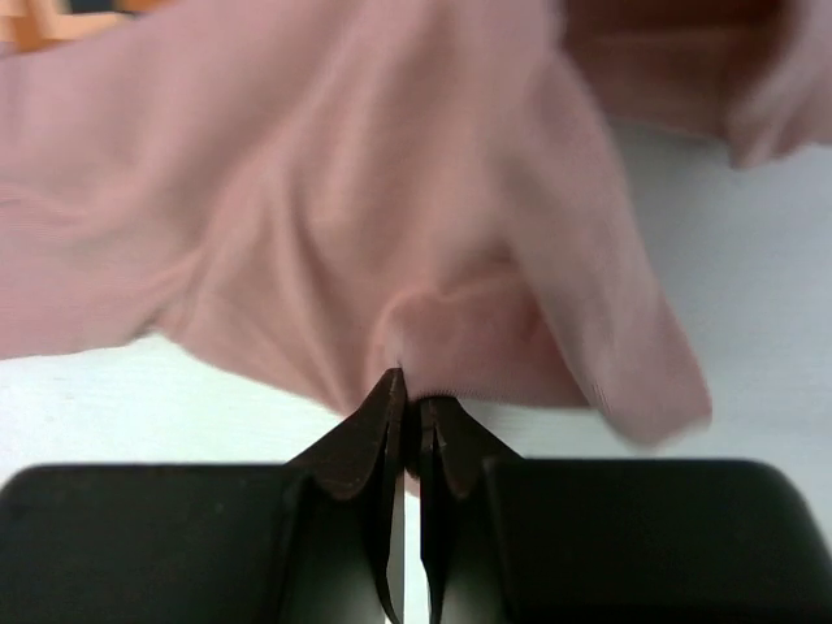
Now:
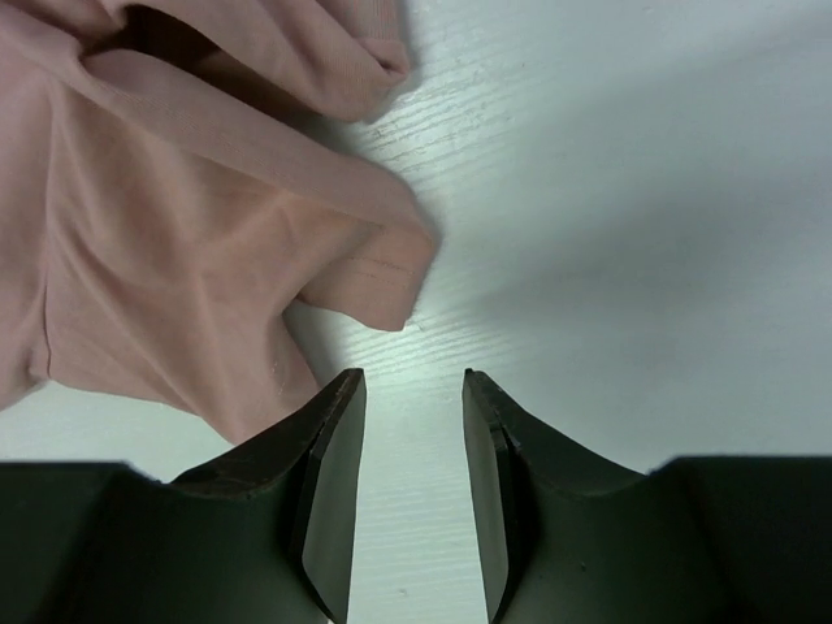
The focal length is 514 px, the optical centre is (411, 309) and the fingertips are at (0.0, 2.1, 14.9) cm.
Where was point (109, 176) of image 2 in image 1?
[387, 151]
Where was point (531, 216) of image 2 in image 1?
out of view
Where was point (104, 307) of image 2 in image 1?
[288, 287]
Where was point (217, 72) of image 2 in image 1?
[597, 50]
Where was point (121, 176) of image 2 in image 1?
[401, 154]
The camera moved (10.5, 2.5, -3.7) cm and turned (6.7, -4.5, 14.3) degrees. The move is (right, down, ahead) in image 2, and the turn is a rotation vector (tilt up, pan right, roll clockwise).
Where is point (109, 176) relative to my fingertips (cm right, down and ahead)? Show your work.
In image 1: (387, 151)
Lens distortion: small
Without the rotation = (387, 151) rotated by (-6.7, 4.5, -14.3) degrees = (397, 220)
Shift in x = 397 - 109 = 288 px
Pixels from centre = 397 - 411 = -14 px
Depth = (focal length * move right - pixels from centre * move ahead) / shift = (514 * 10.5 - (-14) * (-3.7)) / 288 = (5397 - 51.8) / 288 = 5345.2 / 288 = 18.6 cm
Right of the camera: about -11.1 cm
Down from the camera: about -4.9 cm
From the fingertips = (right, down, depth) - fingertips = (-11.1, -4.9, 18.6) - (0.0, 2.1, 14.9) = (-11.1, -7.0, 3.7) cm
Between the fingers? no
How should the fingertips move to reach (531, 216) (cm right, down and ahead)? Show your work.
In image 1: out of view, so can't triangulate
Estimated depth: about 18.0 cm
Right of the camera = (x - centre x) * depth / focal length = (531 - 411) * 18.0 / 514 = 4.2 cm
Down from the camera = (y - centre y) * depth / focal length = (216 - 309) * 18.0 / 514 = -3.3 cm
From the fingertips = (right, down, depth) - fingertips = (4.2, -3.3, 18.0) - (0.0, 2.1, 14.9) = (4.2, -5.4, 3.1) cm
Between the fingers? no
